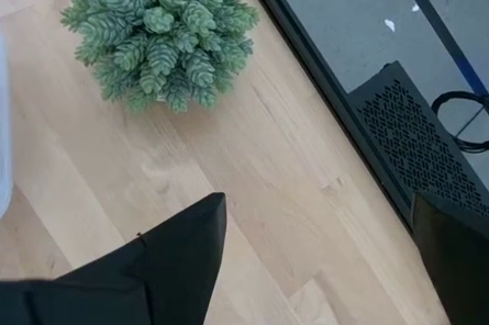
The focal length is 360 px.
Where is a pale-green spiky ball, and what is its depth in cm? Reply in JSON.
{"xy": [158, 15], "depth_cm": 23.7}
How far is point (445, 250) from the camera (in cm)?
8.6
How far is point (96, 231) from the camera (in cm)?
32.3
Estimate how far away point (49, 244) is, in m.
0.311
